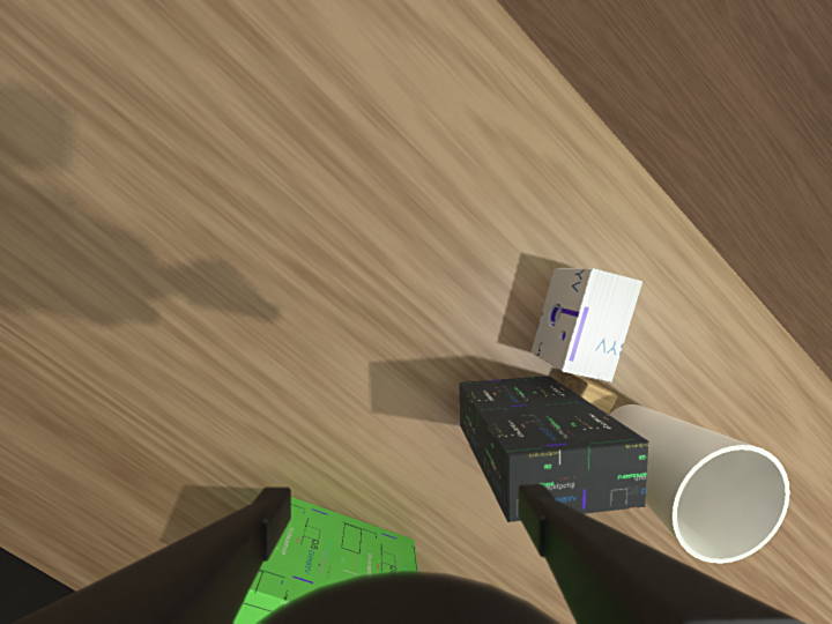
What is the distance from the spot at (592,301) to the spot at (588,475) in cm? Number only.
11.4
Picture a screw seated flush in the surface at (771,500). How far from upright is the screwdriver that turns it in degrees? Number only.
83
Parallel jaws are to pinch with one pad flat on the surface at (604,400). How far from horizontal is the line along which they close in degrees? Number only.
90
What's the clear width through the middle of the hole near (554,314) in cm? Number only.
1.9
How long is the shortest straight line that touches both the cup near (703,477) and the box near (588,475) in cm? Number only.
3.9
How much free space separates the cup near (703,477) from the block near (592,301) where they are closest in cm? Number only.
5.5
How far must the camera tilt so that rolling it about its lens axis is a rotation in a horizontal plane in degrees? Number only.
10
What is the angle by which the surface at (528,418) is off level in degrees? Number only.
90
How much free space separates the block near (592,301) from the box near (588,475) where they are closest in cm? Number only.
1.6
